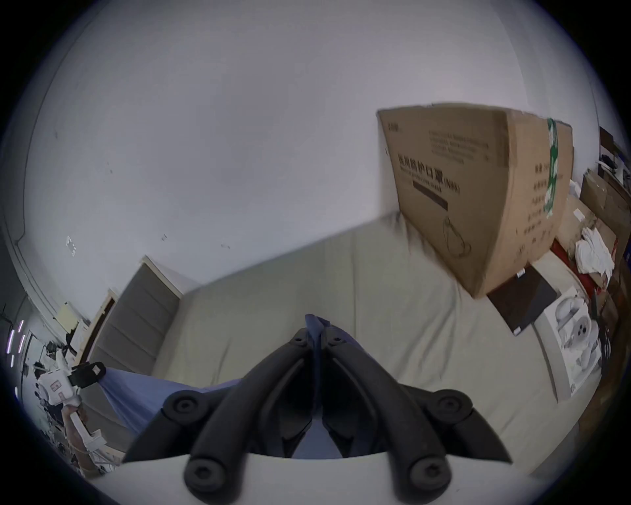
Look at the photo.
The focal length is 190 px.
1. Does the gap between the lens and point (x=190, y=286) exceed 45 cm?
yes
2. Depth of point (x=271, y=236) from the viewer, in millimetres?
930 mm
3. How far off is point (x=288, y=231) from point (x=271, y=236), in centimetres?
9.4 cm
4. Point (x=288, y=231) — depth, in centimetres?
92.3 cm
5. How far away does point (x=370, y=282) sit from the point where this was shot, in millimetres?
630 mm
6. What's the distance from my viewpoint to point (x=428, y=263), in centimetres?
58.9 cm
